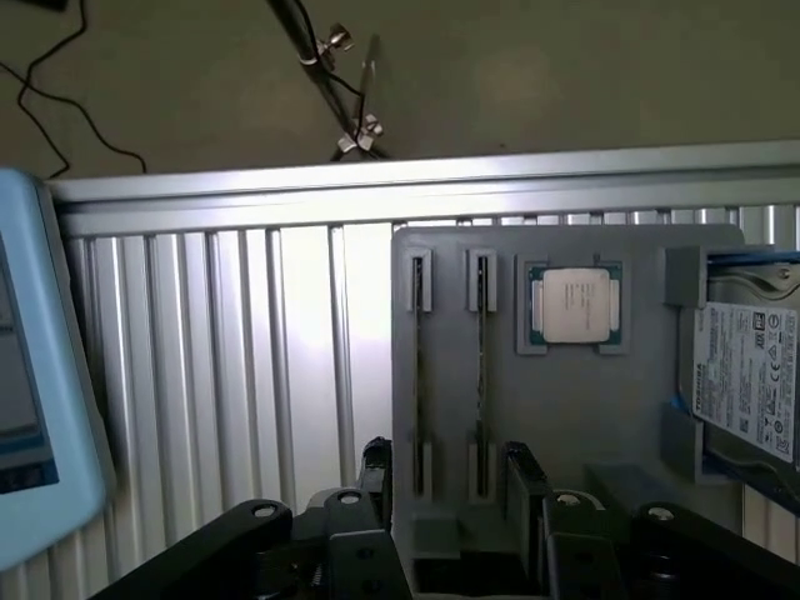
The width of the square silver processor at pixel (x=576, y=300) is 5 cm.
The square silver processor at pixel (x=576, y=300) sits 28 cm from the camera.
